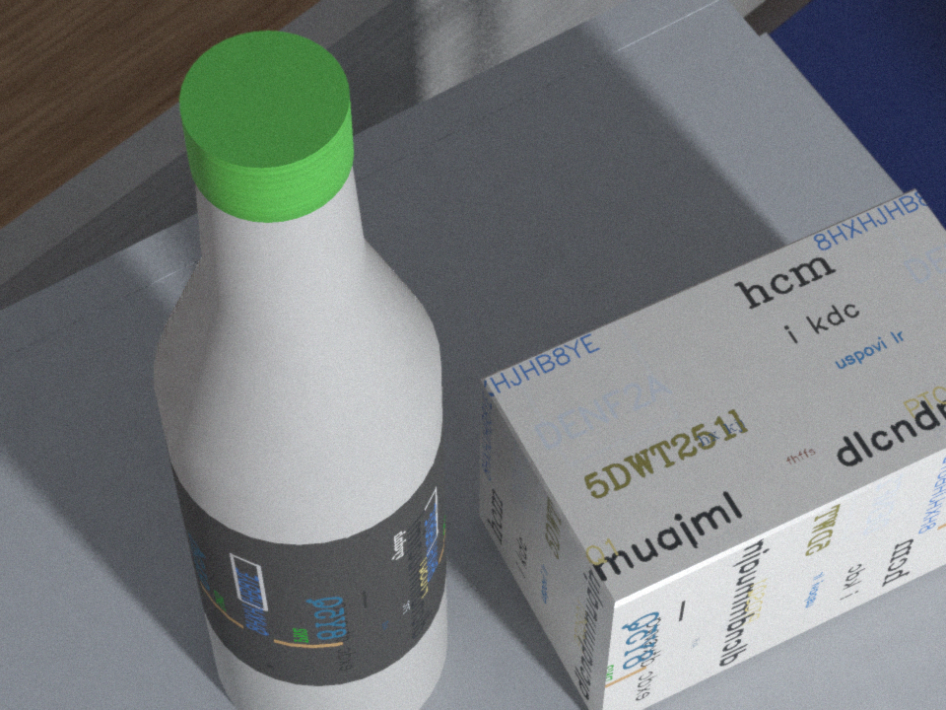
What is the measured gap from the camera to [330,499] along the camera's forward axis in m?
0.502

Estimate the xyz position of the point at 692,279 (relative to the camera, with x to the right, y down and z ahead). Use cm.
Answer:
(6.1, -2.1, 68.8)

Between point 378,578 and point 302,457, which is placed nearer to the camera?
point 302,457

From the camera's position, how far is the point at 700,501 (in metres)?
0.569

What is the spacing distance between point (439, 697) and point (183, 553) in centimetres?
7.9

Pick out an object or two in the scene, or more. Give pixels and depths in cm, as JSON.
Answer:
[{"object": "bottle", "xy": [302, 401], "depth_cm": 48.3}]

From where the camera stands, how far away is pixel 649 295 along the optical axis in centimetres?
68.5

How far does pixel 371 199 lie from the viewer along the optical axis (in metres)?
0.702

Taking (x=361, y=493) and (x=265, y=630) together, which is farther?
(x=265, y=630)

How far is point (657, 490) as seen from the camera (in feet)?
1.873

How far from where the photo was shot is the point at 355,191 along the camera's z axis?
45.8 cm

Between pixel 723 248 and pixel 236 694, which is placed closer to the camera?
pixel 236 694

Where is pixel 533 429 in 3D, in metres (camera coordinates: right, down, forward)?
(0.014, 0.018, 0.579)

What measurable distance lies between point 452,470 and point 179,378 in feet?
0.564

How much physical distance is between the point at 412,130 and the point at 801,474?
0.193 m

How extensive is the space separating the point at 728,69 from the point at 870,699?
20.1 cm

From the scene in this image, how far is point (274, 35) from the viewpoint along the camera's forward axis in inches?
17.35

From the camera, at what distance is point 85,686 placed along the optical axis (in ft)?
2.052
